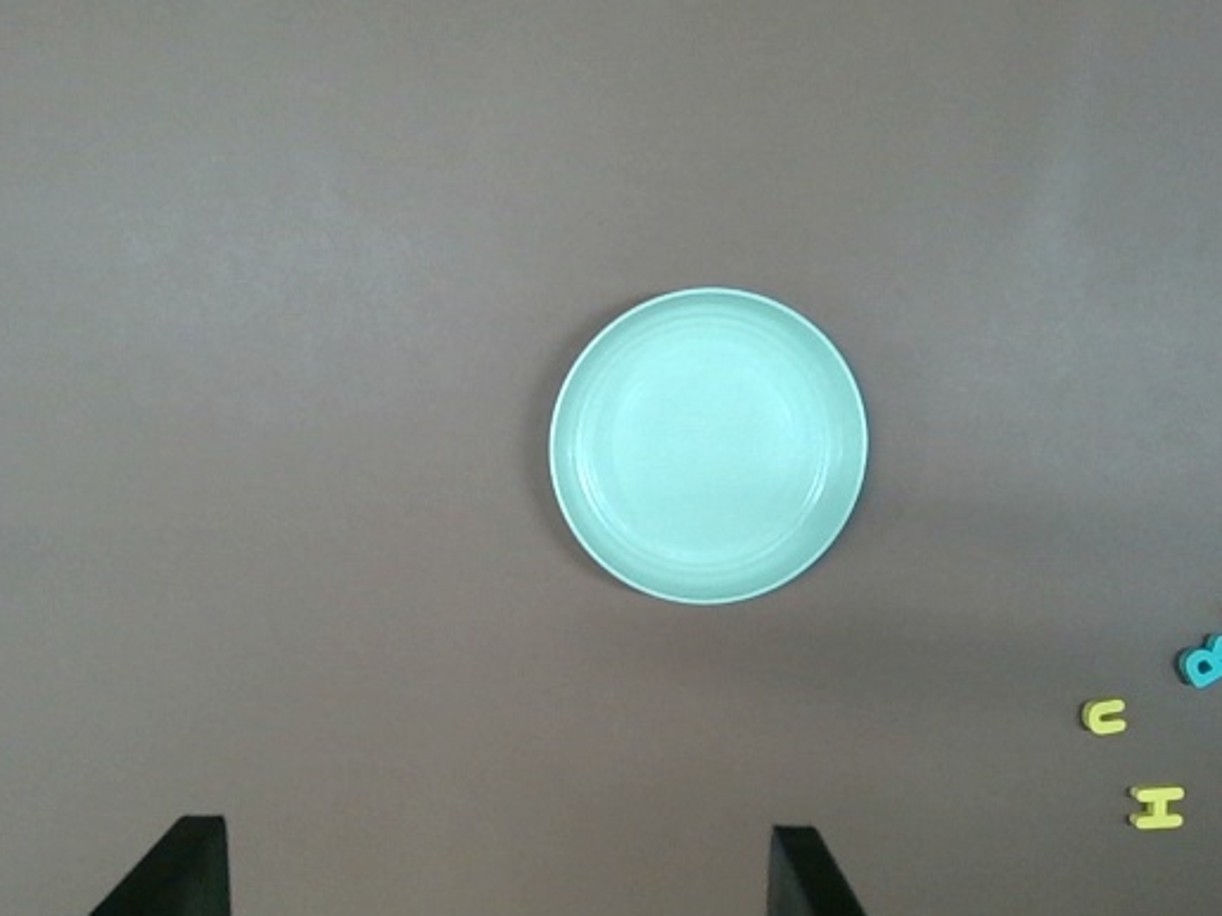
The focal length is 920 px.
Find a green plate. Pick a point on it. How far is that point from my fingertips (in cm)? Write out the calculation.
Where the fingertips would meet: pixel (500, 870), depth: about 16.4 cm
Green plate: pixel (710, 447), depth: about 60.0 cm
Ahead = object depth - fingertip depth = 60.0 - 16.4 = 43.6 cm
Right of the fingertips: about 11.0 cm
Down from the fingertips: about -11.1 cm
Straight-line distance = sqrt(ahead^2 + right^2 + down^2) = sqrt(43.6^2 + 11.0^2 + (-11.1)^2) = 46.3 cm
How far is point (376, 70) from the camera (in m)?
0.568
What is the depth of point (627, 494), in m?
0.605
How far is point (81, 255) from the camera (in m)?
0.589
